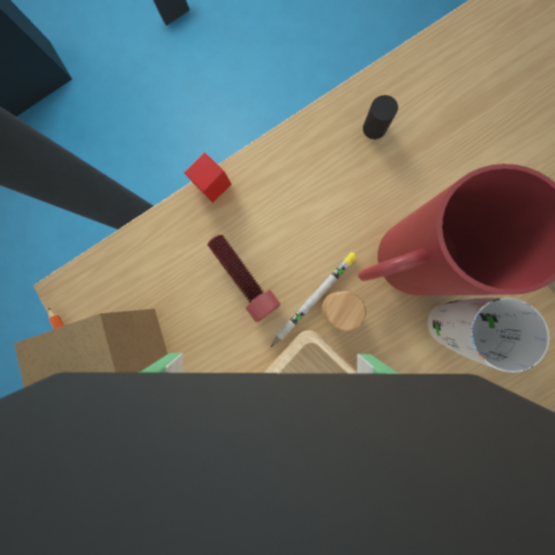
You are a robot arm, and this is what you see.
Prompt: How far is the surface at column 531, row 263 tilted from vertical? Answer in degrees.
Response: 0 degrees

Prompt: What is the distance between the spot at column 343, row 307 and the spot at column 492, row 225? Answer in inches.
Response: 5 inches

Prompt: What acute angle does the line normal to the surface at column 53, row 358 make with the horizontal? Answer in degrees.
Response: 90 degrees

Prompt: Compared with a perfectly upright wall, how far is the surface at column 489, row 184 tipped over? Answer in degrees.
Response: 0 degrees

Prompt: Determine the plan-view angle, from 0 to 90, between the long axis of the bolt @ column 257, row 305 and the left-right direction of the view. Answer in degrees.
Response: 53 degrees

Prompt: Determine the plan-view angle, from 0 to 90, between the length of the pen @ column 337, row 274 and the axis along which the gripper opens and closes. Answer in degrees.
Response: 48 degrees

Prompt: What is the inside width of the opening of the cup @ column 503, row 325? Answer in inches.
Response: 2 inches

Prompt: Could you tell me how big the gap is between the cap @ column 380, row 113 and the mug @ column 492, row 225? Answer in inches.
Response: 4 inches

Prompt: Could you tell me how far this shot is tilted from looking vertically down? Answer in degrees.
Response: 6 degrees

